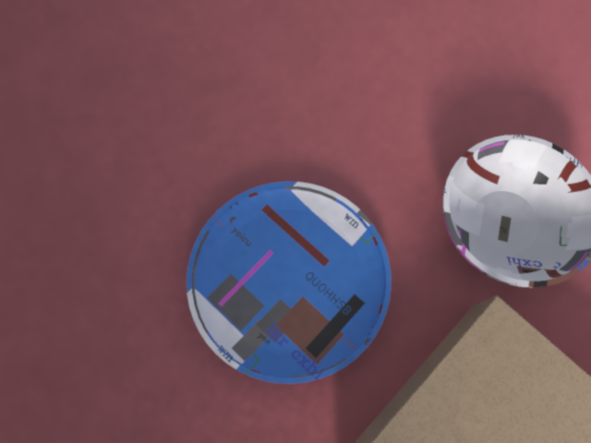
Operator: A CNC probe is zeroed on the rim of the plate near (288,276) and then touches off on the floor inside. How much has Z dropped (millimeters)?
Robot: ~12mm
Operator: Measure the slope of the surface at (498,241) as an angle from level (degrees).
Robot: ~0 deg
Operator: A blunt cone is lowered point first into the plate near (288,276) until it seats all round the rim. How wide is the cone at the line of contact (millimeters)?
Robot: ~168mm
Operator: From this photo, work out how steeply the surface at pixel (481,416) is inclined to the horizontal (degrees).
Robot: ~0 deg
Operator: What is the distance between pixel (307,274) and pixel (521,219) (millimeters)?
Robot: ~202mm
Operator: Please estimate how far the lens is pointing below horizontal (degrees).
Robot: ~73 deg
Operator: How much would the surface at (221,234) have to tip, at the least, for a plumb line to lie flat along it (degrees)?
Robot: ~72 deg
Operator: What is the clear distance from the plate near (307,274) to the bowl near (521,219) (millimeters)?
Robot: ~55mm
